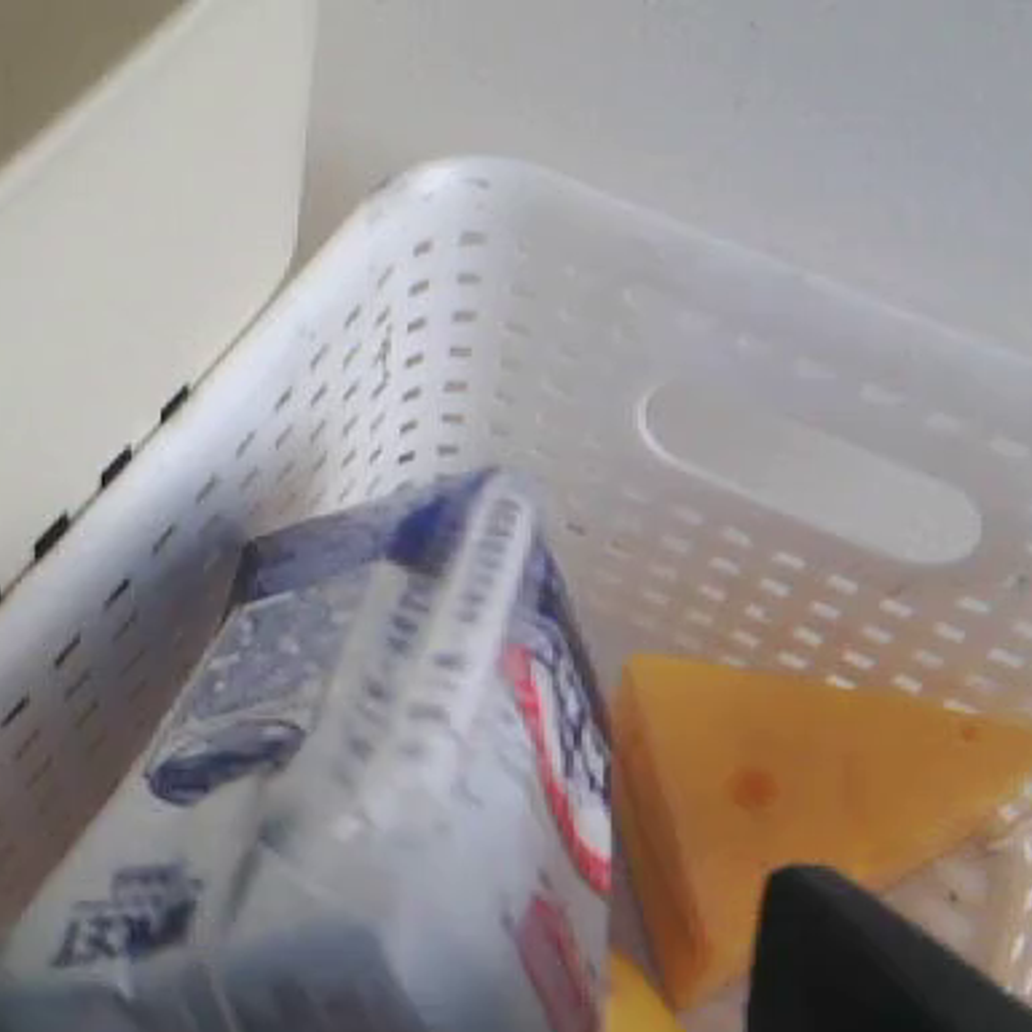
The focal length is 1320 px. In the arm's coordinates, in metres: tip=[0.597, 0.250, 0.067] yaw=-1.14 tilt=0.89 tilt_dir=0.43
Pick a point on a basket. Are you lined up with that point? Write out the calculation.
Basket: pixel (794, 483)
Going straight down, the gripper lands at: (375, 961)
Offset right in the picture ≈ 0.069 m
Offset up in the picture ≈ 0.090 m
Picture right, in the arm's axes = (cos(yaw), sin(yaw)) = (cos(-1.14), sin(-1.14)) = (0.418, -0.909)
Picture up, in the arm's axes = (-sin(yaw), cos(yaw)) = (0.909, 0.418)
Move = offset right · picture right + offset up · picture up = 0.069 · (0.418, -0.909) + 0.090 · (0.909, 0.418) = (0.111, -0.025) m
Goal = tip + move = (0.597, 0.250) + (0.111, -0.025) = (0.708, 0.225) m
Distance to move = √(0.111² + (-0.025)²) = 0.114 m
Lined up (within 0.02 m)? 0.114 ≥ 0.02, so no
